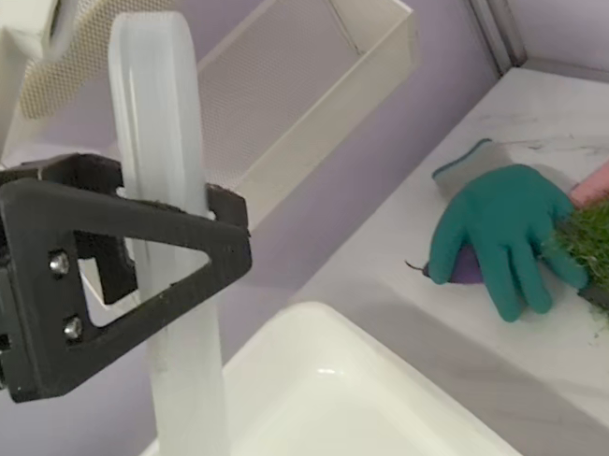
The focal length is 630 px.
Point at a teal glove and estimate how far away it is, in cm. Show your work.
Position in the image: (506, 208)
Edges: (490, 295), (551, 183)
Apparent span = sqrt((551 - 490)^2 + (295 - 183)^2) = 128 px
True span: about 10.6 cm
Depth = focal length * true span / apparent span = 630 * 10.6 / 128 = 52.2 cm
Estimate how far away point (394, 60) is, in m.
0.52
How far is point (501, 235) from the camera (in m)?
0.52
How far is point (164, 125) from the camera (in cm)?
22.1
